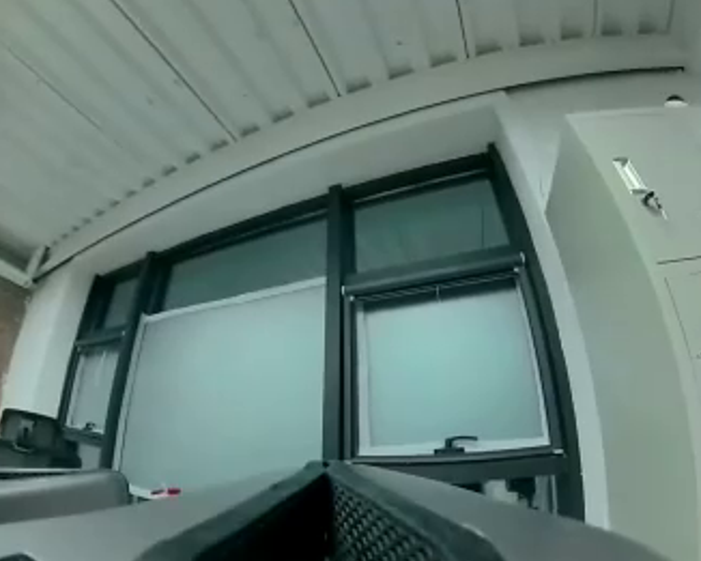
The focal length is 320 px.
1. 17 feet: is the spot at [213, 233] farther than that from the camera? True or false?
false
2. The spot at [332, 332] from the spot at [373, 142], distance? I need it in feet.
3.3 feet
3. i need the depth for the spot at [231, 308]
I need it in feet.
6.2 feet
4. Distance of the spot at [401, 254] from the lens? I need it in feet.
5.7 feet
